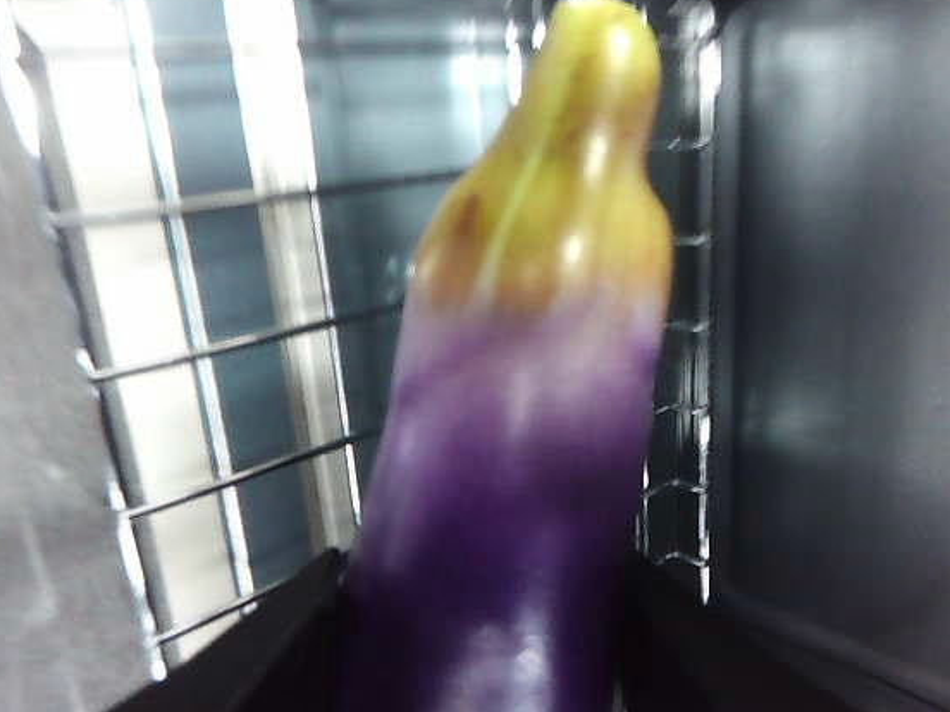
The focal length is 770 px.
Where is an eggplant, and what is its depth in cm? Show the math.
Position in the image: (491, 551)
Edges: (393, 390), (647, 420)
Span in the image = sqrt((647 - 393)^2 + (420 - 390)^2) = 256 px
Real span: about 3.5 cm
Depth = focal length * real span / span in the image = 770 * 3.5 / 256 = 10.5 cm
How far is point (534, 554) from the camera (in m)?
0.098
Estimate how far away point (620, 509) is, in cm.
10.3
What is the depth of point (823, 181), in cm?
23.3
